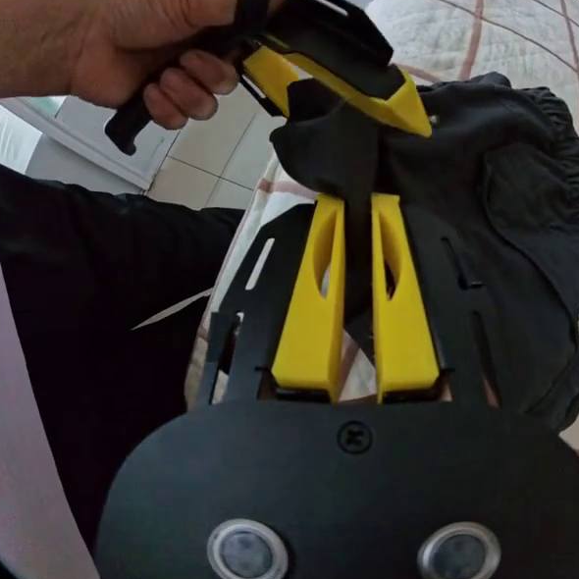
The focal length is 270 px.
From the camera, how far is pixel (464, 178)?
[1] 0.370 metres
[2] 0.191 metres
[2]
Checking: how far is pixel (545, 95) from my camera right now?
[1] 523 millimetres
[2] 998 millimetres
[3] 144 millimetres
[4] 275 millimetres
[3]
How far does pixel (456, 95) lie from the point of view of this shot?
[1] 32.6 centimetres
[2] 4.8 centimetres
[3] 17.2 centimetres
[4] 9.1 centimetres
[3]
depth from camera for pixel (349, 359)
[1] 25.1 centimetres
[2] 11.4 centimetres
[1]
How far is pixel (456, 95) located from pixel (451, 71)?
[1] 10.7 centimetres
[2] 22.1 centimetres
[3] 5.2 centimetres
[1]
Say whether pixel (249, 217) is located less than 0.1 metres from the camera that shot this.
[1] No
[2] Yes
[1]
